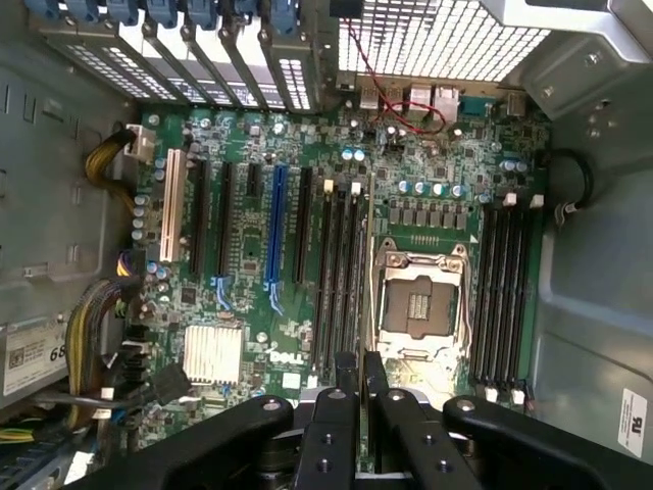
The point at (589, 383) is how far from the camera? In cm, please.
24.3 centimeters.
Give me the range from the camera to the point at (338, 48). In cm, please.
24.4 centimeters.
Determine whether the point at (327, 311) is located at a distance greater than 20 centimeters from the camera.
Yes.
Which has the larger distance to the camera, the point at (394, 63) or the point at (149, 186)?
The point at (149, 186).
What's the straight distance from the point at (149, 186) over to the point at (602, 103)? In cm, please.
31.2 centimeters.
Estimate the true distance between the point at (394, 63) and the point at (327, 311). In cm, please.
18.3 centimeters.
